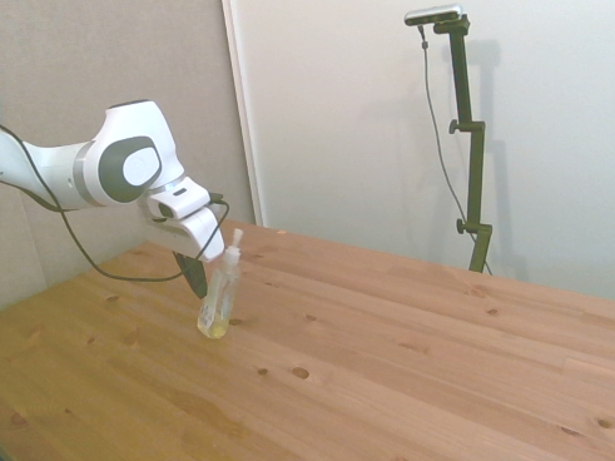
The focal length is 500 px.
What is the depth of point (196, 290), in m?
0.840
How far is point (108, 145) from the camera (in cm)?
66.1
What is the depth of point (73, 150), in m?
0.688
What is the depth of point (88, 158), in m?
0.658
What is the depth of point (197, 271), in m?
0.825
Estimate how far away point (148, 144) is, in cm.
69.8
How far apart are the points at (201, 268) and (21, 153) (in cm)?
33.0
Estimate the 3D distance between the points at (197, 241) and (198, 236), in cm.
0.8
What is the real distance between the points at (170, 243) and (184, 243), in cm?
5.0
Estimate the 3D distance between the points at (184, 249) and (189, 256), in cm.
2.4
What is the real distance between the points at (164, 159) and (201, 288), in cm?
23.9
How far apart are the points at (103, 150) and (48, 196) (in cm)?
12.0
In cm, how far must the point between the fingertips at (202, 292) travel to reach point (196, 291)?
1.6
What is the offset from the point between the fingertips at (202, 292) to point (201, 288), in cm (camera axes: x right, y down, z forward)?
0.0, -1.0, -1.4
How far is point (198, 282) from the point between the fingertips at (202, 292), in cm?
3.1
